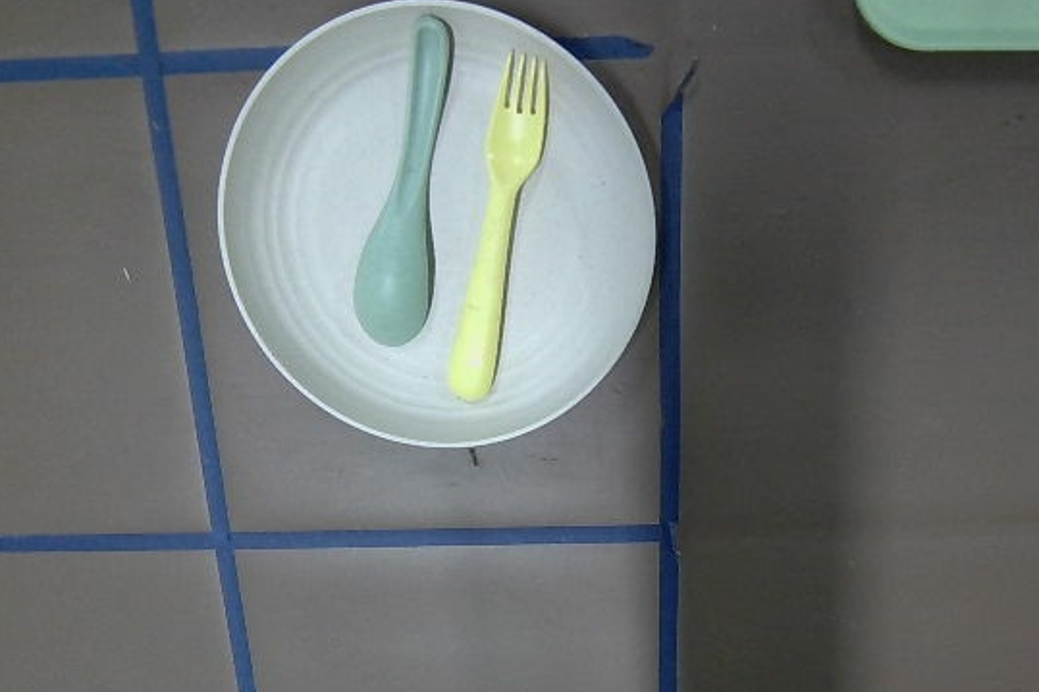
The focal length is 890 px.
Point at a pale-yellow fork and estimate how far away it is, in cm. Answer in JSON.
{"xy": [498, 228], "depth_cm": 43.1}
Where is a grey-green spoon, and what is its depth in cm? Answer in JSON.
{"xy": [403, 209], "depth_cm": 43.1}
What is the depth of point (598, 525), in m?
0.479
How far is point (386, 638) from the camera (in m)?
0.502
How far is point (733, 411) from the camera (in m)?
0.460
